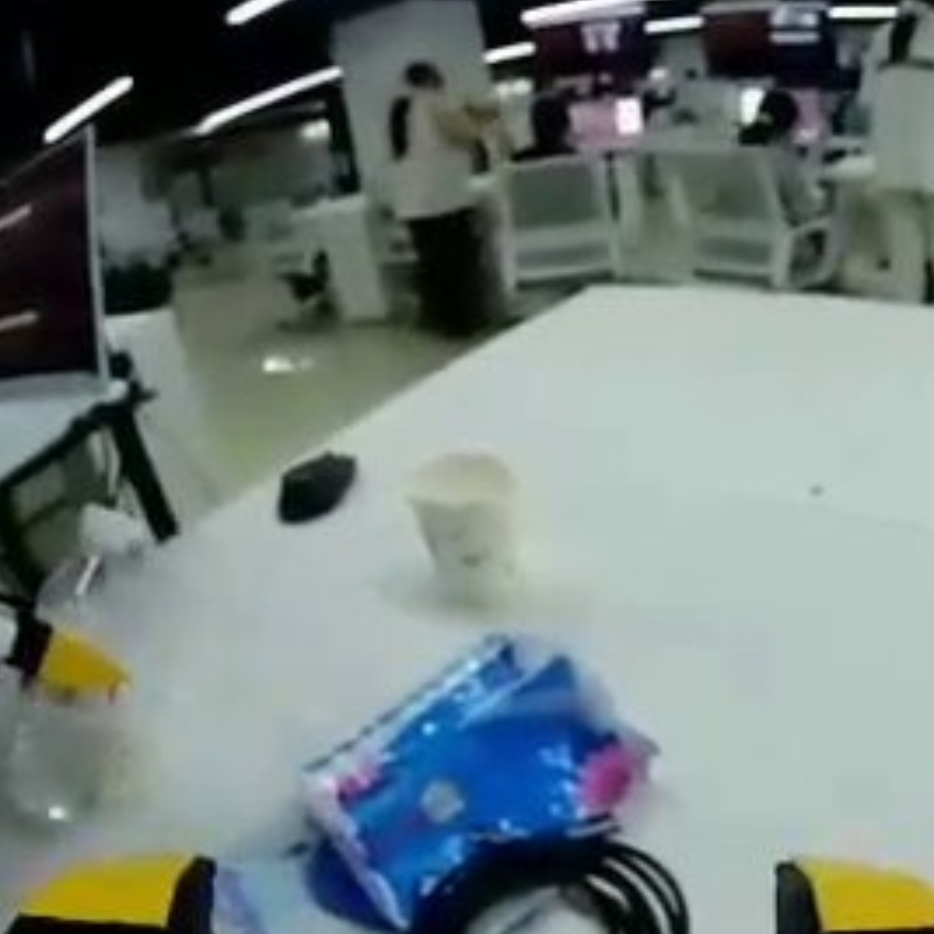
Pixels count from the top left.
Query: How much length does the cup at column 484, row 533 have in centimeters?
Result: Approximately 10 cm.
Query: Is the breadth of the cup at column 484, row 533 smaller than 10 cm? (yes/no)
Result: Yes.
Query: What's the camera depth reading for the cup at column 484, row 533 in centimeters?
Result: Approximately 46 cm.
